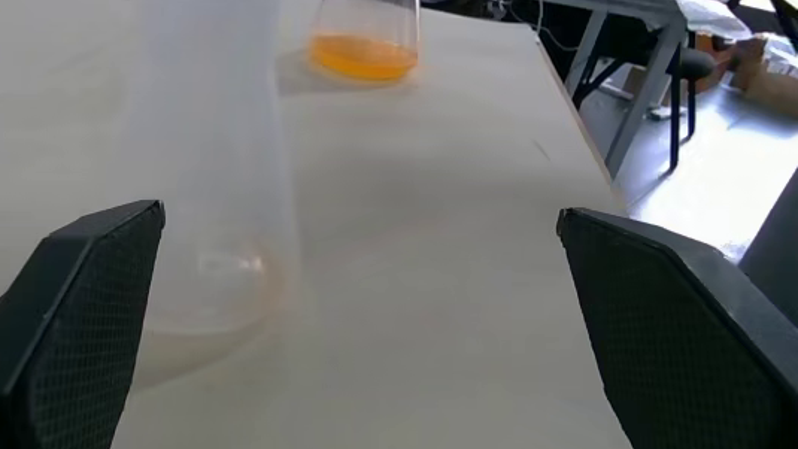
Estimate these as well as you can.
[INFO] the orange liquid near (355, 57) camera range: 45.9 cm.
[INFO] the orange liquid near (355, 57) length: 8.3 cm.
[INFO] the orange liquid near (355, 57) grip opening: 3.0 cm.
